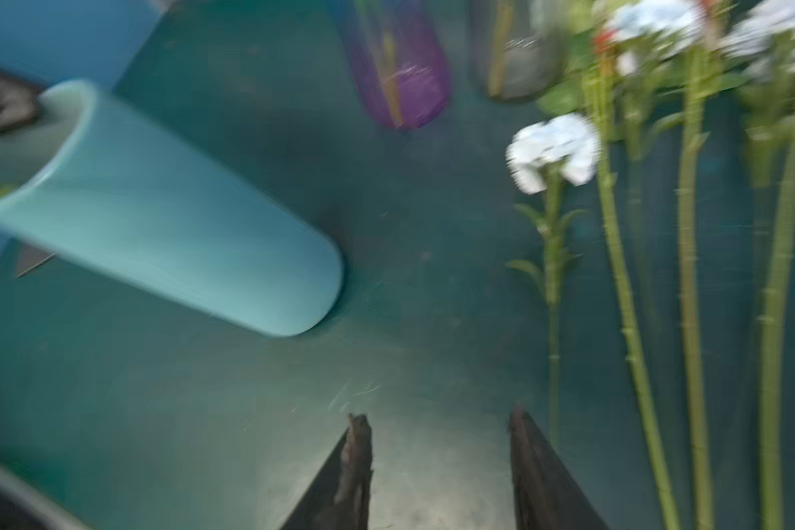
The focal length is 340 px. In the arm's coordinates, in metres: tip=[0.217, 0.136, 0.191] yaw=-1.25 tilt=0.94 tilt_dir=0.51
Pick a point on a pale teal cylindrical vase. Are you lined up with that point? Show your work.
Pale teal cylindrical vase: at (150, 208)
Spot straight below the gripper: (494, 432)
Error right in the picture ≈ -0.156 m
Error up in the picture ≈ 0.097 m
Picture right, in the arm's axes = (cos(yaw), sin(yaw)) = (cos(-1.25), sin(-1.25)) = (0.315, -0.949)
Picture up, in the arm's axes = (-sin(yaw), cos(yaw)) = (0.949, 0.315)
Move = error right × picture right + error up × picture up = -0.156 × (0.315, -0.949) + 0.097 × (0.949, 0.315) = (0.043, 0.179) m
Target = tip + move = (0.217, 0.136) + (0.043, 0.179) = (0.260, 0.315) m
Length of the move = √(0.043² + 0.179²) = 0.184 m
Lined up (within 0.02 m)? 0.184 ≥ 0.02, so no
